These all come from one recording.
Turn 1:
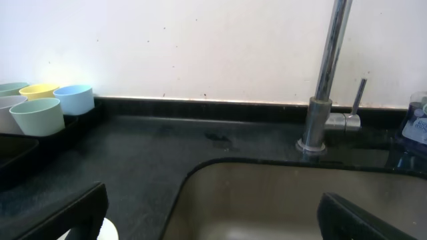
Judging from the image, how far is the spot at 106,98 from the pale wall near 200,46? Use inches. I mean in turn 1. approx 10.4 inches
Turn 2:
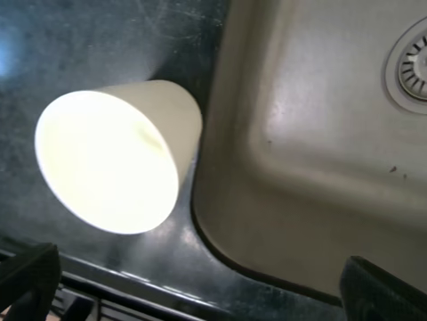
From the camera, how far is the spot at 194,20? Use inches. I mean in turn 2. Close to 7.0 inches.
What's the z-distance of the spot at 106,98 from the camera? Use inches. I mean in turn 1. Somewhere near 21.0 inches.
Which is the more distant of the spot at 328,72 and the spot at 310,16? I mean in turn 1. Probably the spot at 310,16.
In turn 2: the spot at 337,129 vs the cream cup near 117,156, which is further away That's the spot at 337,129.
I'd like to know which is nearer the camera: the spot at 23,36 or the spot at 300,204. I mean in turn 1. It looks like the spot at 300,204 is nearer.
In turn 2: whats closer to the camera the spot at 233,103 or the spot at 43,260 It's the spot at 43,260.
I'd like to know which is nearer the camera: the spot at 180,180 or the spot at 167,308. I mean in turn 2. Closer: the spot at 180,180
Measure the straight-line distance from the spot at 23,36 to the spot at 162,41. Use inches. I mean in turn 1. Close to 13.3 inches.
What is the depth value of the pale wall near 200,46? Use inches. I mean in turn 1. Estimated at 18.2 inches.
